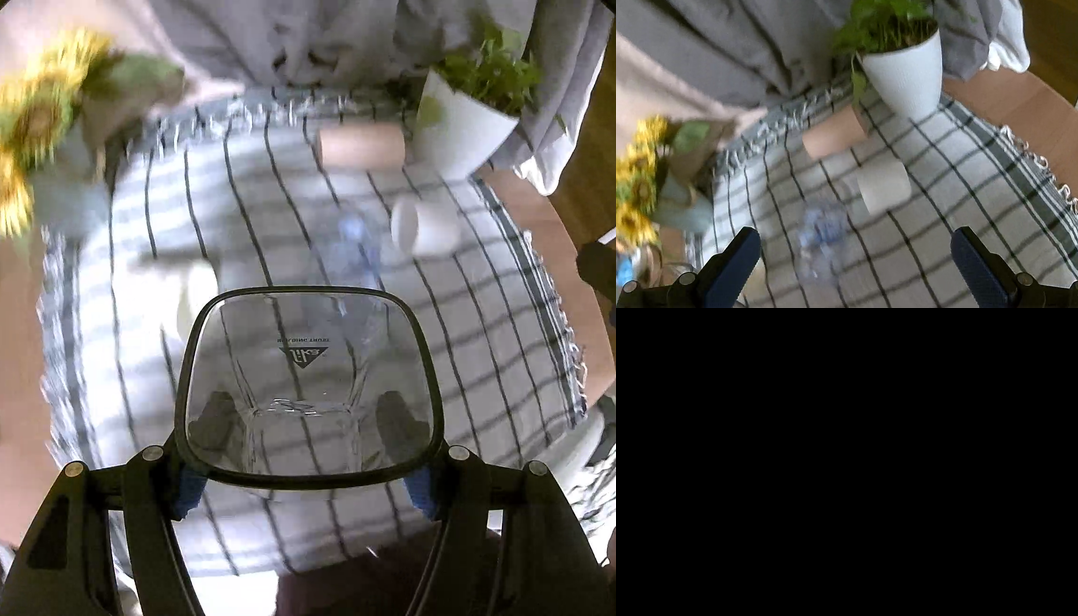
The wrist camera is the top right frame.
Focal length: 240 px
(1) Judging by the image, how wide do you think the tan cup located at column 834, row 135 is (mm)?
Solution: Around 63 millimeters, I'd say.
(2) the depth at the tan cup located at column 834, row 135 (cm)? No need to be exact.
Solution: The camera is 40 centimeters from the tan cup located at column 834, row 135.
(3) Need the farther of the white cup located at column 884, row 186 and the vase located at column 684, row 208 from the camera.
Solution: The vase is more distant.
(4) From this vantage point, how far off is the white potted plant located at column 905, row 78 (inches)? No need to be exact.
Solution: I'd estimate 13 inches.
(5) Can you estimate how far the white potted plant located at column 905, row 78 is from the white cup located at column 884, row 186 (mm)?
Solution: They're about 163 millimeters apart.
